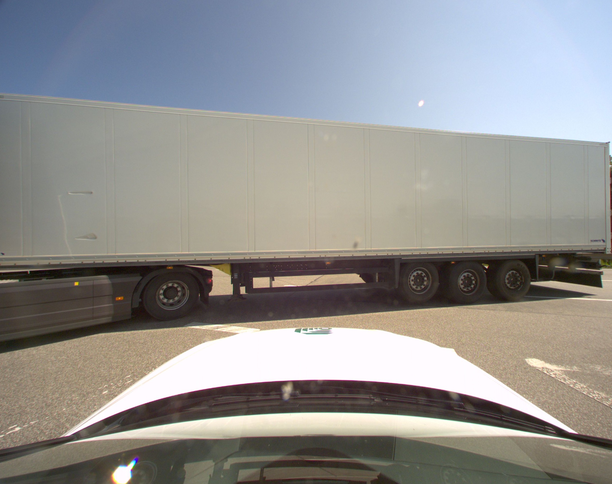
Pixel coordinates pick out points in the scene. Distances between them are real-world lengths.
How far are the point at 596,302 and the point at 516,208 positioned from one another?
2.74 meters

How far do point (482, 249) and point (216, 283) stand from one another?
21.0 feet

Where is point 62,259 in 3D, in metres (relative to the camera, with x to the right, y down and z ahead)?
(-4.41, 0.33, 4.08)

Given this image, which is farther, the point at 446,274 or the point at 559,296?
the point at 559,296

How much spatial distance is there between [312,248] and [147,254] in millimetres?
3181

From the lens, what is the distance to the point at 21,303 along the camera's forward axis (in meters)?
3.51

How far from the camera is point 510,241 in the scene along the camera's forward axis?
5611 millimetres

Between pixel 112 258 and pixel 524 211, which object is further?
pixel 524 211

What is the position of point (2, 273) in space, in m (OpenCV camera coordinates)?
(-4.59, 0.47, 3.41)

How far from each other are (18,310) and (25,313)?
13cm

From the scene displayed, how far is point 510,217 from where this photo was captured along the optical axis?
5.60 m

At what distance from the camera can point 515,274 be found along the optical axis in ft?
19.0

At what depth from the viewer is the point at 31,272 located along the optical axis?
420 centimetres

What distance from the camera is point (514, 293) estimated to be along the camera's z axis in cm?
564

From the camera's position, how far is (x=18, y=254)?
399cm

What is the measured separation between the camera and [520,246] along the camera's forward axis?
18.5 feet

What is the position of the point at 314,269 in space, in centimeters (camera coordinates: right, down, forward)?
(14, 91, 731)

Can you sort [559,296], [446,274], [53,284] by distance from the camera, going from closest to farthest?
[53,284], [446,274], [559,296]

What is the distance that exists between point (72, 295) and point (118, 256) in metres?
0.86

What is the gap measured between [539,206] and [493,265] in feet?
6.06

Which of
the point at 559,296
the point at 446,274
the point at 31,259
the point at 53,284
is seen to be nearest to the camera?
the point at 53,284

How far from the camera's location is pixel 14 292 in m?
3.47
